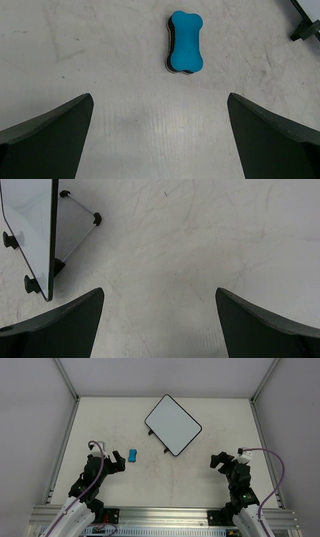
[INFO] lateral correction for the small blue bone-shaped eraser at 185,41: right
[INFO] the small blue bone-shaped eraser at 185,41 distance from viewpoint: 26.1 cm
